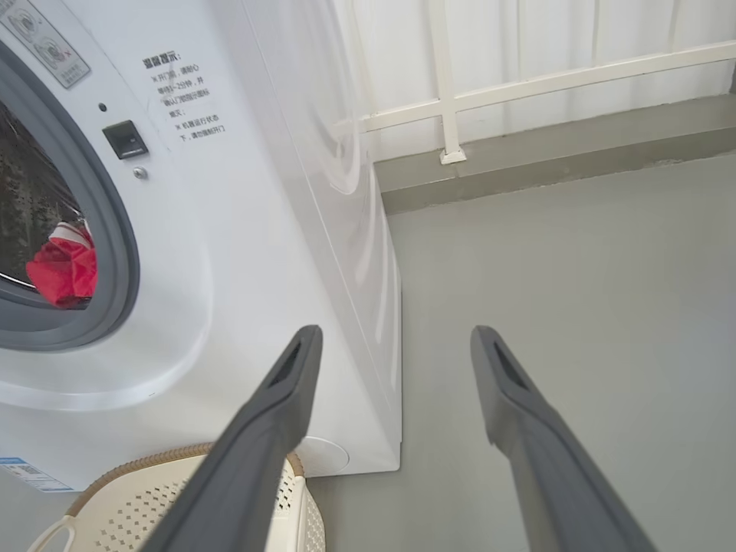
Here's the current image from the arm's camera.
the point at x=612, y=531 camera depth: 52 millimetres
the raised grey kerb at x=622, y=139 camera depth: 918 millimetres
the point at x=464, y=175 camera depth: 971 millimetres
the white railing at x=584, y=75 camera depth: 924 millimetres
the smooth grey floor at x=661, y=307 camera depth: 580 millimetres
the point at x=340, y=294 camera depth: 332 millimetres
